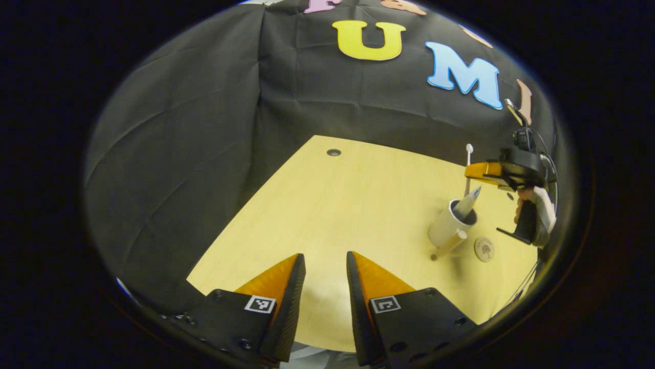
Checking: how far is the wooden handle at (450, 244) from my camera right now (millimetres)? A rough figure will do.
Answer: 265
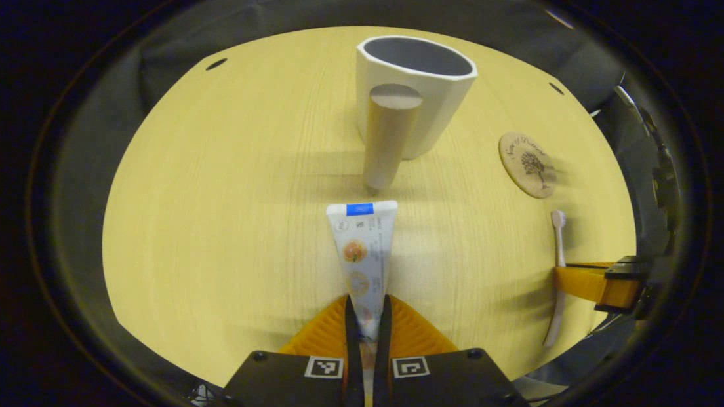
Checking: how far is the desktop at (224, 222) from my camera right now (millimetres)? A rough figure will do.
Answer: 182
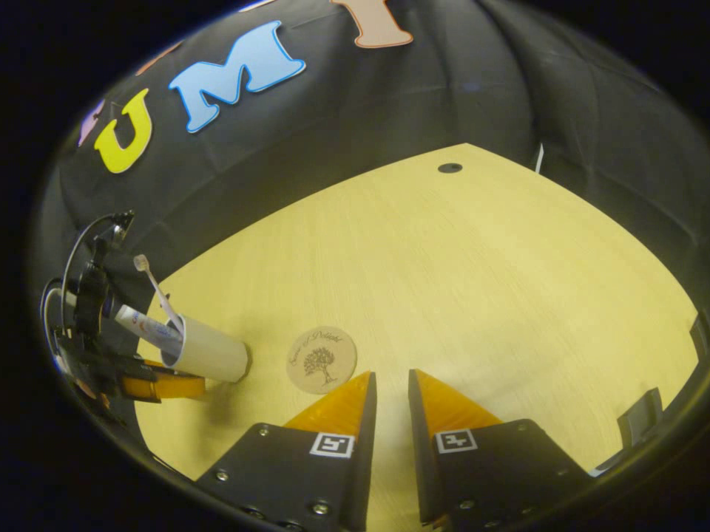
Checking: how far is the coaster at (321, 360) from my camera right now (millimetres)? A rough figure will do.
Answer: 251
